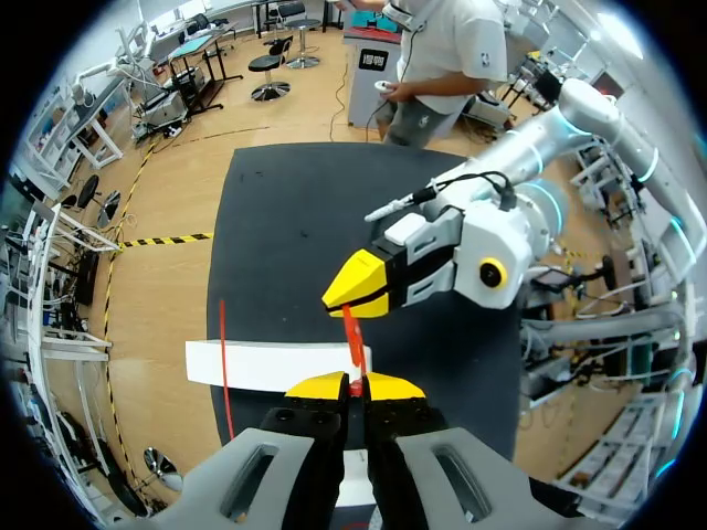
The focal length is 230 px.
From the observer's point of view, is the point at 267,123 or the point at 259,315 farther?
the point at 267,123

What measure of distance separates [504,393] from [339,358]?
42.1 cm

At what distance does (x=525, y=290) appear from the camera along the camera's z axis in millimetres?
998

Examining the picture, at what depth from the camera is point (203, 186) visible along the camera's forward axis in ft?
4.080

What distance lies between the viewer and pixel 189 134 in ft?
4.393

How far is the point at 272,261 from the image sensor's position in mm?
426

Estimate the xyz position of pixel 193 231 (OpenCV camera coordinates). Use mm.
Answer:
(-1019, -257, 1168)

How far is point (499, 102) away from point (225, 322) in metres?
2.556

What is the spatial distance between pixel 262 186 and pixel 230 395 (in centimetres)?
44.1

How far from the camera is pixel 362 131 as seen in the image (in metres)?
1.490

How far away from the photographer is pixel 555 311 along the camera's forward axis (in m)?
1.109

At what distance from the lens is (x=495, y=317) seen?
459mm

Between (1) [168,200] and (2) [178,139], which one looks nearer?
(1) [168,200]

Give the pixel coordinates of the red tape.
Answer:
(351,337)

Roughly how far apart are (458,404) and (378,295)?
1.287 ft

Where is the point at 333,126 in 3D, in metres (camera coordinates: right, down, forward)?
(-0.191, -1.077, 1.472)

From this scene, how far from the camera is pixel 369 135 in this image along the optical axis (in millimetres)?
1488

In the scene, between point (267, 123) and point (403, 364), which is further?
point (267, 123)
